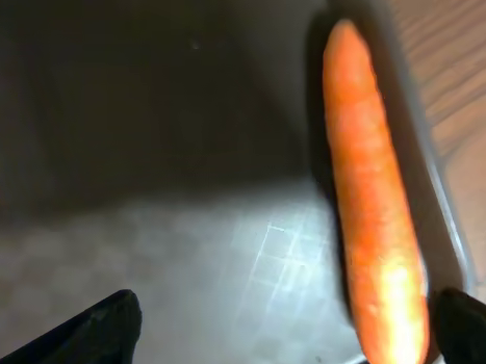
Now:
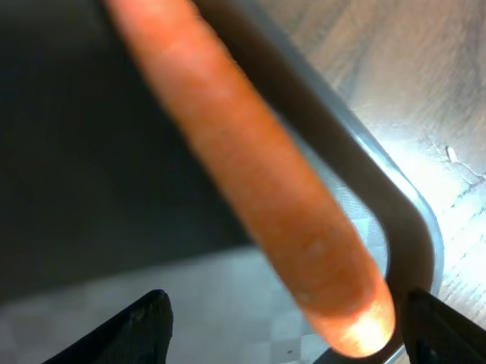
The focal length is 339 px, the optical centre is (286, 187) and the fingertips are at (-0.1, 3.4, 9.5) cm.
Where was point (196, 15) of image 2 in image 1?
[379, 89]
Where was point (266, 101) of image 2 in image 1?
[397, 158]
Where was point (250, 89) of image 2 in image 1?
[391, 147]
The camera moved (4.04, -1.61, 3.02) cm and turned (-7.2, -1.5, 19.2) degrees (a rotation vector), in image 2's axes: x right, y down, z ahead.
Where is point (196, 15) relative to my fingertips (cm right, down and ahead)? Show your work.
Match in image 1: (379, 89)
Lens distortion: small
Corrected for the turn = (379, 89) rotated by (7.2, 1.5, -19.2) degrees = (346, 12)
Disparity in x = 346 − 196 = 150 px
Pixels from centre = 346 − 286 = 60 px
Depth = (focal length × move right − pixels from centre × move ahead) ÷ disparity = (339 × 4.04 − 60 × 3.02) ÷ 150 = (1369.56 − 181.2) ÷ 150 = 1188.36 ÷ 150 = 7.9 cm
Right of the camera = (x − centre x) × depth ÷ focal length = (196 − 286) × 7.9 ÷ 339 = -2.1 cm
Down from the camera = (y − centre y) × depth ÷ focal length = (15 − 187) × 7.9 ÷ 339 = -4.0 cm
Offset = (right, down, depth) − fingertips = (-2.1, -4.0, 7.9) − (-0.1, 3.4, 9.5) = (-2.0, -7.4, -1.6) cm
Would the fingertips close on that exact spot? no
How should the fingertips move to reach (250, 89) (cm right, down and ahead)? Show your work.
Match in image 1: (391, 147)
Lens distortion: small
Corrected for the turn = (391, 147) rotated by (7.2, 1.5, -19.2) degrees = (377, 68)
Disparity in x = 377 − 250 = 127 px
Pixels from centre = 377 − 286 = 91 px
Depth = (focal length × move right − pixels from centre × move ahead) ÷ disparity = (339 × 4.04 − 91 × 3.02) ÷ 127 = (1369.56 − 274.82) ÷ 127 = 1094.74 ÷ 127 = 8.6 cm
Right of the camera = (x − centre x) × depth ÷ focal length = (250 − 286) × 8.6 ÷ 339 = -0.9 cm
Down from the camera = (y − centre y) × depth ÷ focal length = (89 − 187) × 8.6 ÷ 339 = -2.5 cm
Offset = (right, down, depth) − fingertips = (-0.9, -2.5, 8.6) − (-0.1, 3.4, 9.5) = (-0.8, -5.9, -0.9) cm
Would the fingertips close on that exact spot? no
